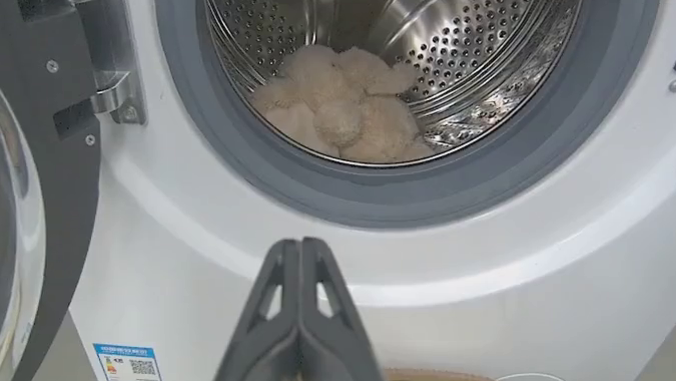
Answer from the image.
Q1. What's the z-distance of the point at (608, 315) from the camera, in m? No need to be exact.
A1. 0.47

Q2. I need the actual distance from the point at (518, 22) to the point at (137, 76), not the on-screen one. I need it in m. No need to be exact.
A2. 0.57

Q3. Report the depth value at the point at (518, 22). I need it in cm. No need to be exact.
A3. 72

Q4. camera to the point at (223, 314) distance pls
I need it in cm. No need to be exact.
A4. 48

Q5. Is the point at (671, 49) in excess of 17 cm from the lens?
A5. Yes.

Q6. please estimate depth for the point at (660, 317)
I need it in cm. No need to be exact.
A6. 47

